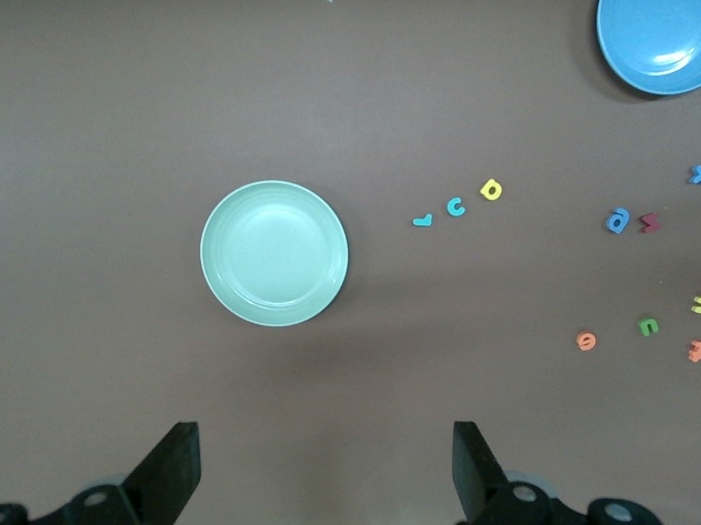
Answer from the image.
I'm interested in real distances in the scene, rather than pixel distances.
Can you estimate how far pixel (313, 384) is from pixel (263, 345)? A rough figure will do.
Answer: 4 inches
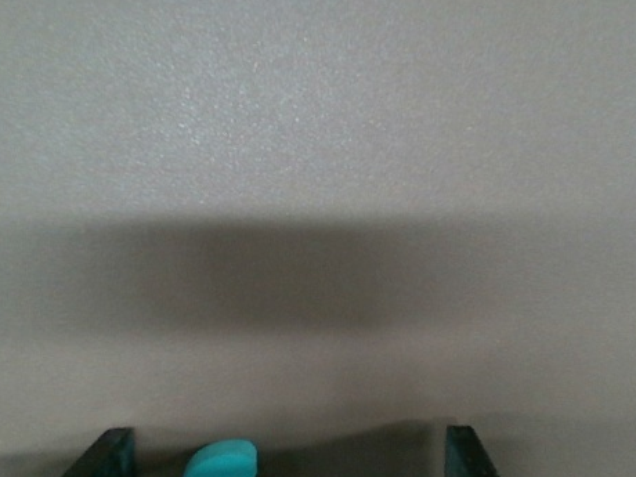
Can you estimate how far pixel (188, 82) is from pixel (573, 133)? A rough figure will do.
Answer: 4 inches
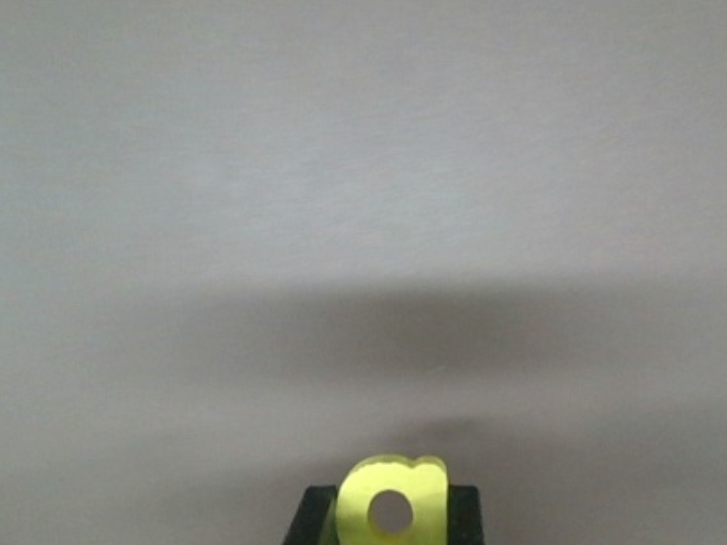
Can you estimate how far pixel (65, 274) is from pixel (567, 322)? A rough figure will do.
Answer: 7 inches
